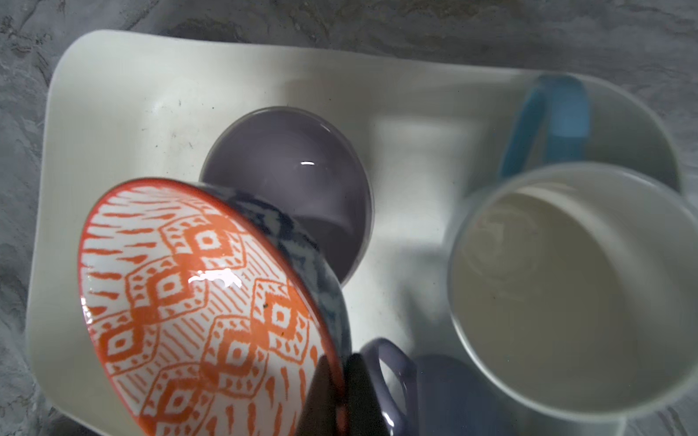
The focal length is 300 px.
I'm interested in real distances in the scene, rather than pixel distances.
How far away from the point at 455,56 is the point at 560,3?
0.225ft

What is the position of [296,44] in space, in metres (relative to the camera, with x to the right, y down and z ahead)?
(-0.043, -0.133, 0.233)

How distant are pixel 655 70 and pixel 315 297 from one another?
24.4 centimetres

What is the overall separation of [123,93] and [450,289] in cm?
29.5

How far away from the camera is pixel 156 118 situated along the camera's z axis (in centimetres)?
26.9

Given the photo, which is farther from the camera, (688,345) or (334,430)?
(688,345)

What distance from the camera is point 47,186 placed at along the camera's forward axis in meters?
0.209

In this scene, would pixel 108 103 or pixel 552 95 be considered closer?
pixel 552 95

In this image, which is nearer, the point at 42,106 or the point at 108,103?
the point at 108,103

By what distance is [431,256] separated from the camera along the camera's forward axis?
0.219m

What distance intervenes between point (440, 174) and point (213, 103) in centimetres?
20.0

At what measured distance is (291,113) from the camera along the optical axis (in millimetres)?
170

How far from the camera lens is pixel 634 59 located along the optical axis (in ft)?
0.599

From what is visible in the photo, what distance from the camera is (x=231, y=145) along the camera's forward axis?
0.183 meters

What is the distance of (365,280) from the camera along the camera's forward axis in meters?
0.232

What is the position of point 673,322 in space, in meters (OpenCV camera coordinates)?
(0.113, 0.034, 0.108)

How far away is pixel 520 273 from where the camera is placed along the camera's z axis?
207 mm

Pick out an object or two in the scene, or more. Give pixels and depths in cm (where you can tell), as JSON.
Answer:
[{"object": "light-blue mug", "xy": [582, 284]}, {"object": "lavender bowl", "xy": [294, 185]}, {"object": "orange-white patterned bowl", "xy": [206, 312], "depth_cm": 14.0}]
